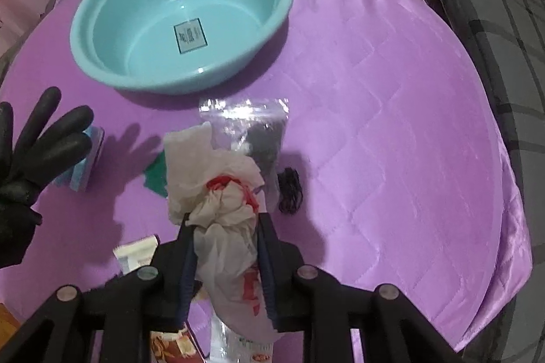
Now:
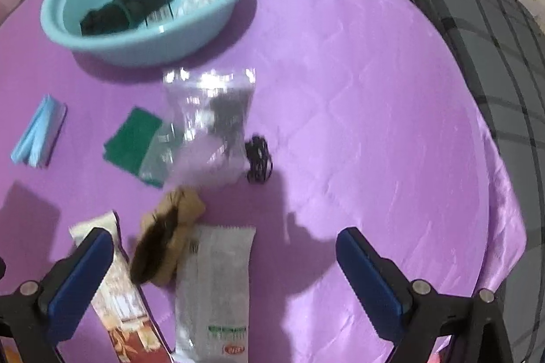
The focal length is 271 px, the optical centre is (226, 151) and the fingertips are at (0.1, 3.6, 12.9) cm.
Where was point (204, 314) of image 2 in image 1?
[236, 327]
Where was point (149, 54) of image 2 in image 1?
[186, 87]
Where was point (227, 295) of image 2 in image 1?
[257, 312]
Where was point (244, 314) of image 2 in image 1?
[270, 328]
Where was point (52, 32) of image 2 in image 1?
[85, 66]
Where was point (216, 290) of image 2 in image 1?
[247, 308]
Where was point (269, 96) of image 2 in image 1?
[301, 125]
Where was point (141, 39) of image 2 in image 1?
[180, 80]
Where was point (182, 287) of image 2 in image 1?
[217, 303]
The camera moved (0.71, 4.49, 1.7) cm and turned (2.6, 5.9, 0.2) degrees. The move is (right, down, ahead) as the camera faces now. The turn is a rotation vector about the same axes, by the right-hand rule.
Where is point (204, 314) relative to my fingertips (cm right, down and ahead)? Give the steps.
In image 1: (236, 327)
Lens distortion: too large to triangulate
Depth by eye ≈ 20.2 cm
Right of the camera ≈ -1.9 cm
Down from the camera ≈ 14.0 cm
Offset = (right, down, depth) − fingertips = (-1.9, 14.0, 20.2) − (0.1, 3.6, 12.9) = (-2.0, 10.4, 7.3) cm
Between the fingers? no
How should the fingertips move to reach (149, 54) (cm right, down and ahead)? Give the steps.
In image 1: (186, 87)
Lens distortion: too large to triangulate
Depth by eye ≈ 26.4 cm
Right of the camera ≈ -8.1 cm
Down from the camera ≈ -10.2 cm
Offset = (right, down, depth) − fingertips = (-8.1, -10.2, 26.4) − (0.1, 3.6, 12.9) = (-8.2, -13.8, 13.5) cm
Between the fingers? no
